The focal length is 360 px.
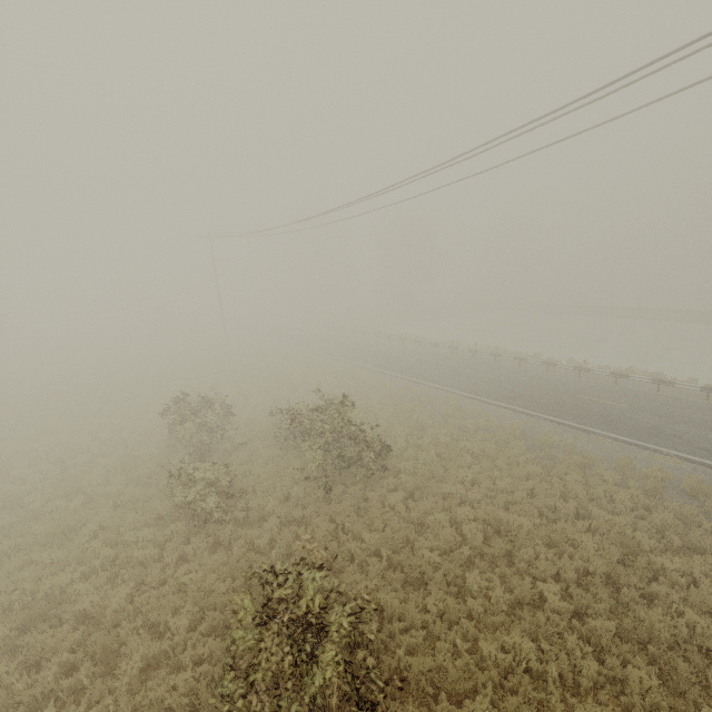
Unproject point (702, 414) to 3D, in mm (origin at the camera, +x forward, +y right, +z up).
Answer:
(16688, 16244, -2738)

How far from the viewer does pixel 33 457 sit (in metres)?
16.5

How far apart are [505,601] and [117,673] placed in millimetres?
8487

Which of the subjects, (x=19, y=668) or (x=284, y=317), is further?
(x=284, y=317)

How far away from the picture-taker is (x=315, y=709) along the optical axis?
20.7ft

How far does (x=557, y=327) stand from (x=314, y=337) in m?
30.3

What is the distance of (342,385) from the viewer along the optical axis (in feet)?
77.8

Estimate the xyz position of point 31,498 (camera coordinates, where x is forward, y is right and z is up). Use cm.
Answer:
(1315, -1198, -528)

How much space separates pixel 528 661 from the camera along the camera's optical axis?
725 centimetres

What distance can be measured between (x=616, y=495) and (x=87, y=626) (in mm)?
15535

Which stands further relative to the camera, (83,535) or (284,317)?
(284,317)

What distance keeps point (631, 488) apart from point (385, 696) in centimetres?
1007

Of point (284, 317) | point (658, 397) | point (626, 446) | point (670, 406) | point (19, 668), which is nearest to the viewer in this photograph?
point (19, 668)

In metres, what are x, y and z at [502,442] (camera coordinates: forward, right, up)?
(15.81, 6.50, -3.83)

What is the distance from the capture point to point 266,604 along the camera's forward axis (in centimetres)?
578

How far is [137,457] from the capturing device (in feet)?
53.6

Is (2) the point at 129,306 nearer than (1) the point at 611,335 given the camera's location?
No

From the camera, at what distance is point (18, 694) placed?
269 inches

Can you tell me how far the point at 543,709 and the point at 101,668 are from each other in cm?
878

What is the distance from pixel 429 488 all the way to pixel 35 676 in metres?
10.8

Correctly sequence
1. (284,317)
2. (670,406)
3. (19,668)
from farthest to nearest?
1. (284,317)
2. (670,406)
3. (19,668)
